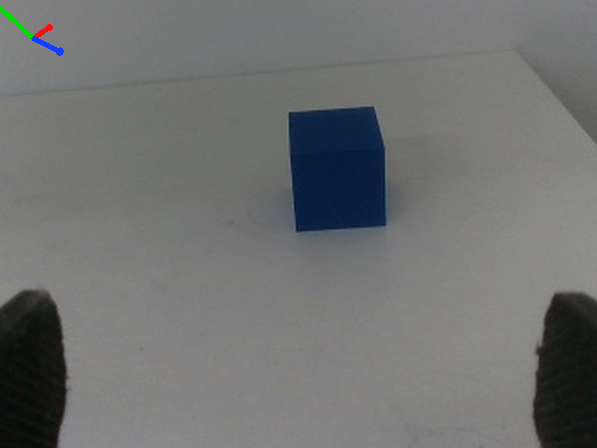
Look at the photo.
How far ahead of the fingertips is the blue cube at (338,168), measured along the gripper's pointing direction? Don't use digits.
Thirty centimetres.

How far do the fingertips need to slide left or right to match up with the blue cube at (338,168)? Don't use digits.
Right by three centimetres.

